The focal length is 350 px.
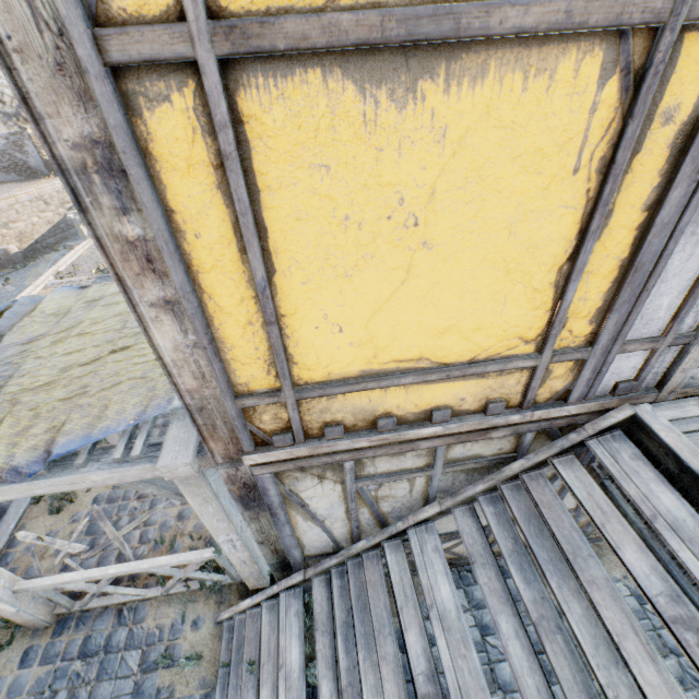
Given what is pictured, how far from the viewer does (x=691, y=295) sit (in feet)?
7.41

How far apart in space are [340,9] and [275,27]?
0.24 m

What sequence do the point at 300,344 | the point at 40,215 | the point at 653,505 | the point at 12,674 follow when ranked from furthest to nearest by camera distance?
1. the point at 40,215
2. the point at 12,674
3. the point at 653,505
4. the point at 300,344

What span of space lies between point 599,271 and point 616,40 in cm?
111

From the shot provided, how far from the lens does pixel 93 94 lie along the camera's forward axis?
1.27 m

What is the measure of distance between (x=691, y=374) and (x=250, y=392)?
11.9ft

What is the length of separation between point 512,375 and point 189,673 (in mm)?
4880

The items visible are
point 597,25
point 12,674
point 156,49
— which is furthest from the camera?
point 12,674

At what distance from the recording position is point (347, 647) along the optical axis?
3227 mm

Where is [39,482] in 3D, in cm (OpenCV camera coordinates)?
(-239, 103, 270)

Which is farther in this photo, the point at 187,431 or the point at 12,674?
the point at 12,674

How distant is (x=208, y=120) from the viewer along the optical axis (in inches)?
53.8

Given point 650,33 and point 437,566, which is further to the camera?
point 437,566

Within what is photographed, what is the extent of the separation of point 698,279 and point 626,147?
3.91 ft

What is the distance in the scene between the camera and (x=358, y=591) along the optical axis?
3.44m

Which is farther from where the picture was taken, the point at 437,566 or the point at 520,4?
the point at 437,566

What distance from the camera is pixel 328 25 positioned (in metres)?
1.22

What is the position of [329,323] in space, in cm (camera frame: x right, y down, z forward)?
(-12, -15, 204)

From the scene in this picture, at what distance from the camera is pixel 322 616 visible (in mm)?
3537

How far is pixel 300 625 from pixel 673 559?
134 inches

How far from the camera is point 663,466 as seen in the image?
261 centimetres

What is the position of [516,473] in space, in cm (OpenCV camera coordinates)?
(145, 108, 304)

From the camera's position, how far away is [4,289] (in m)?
19.5
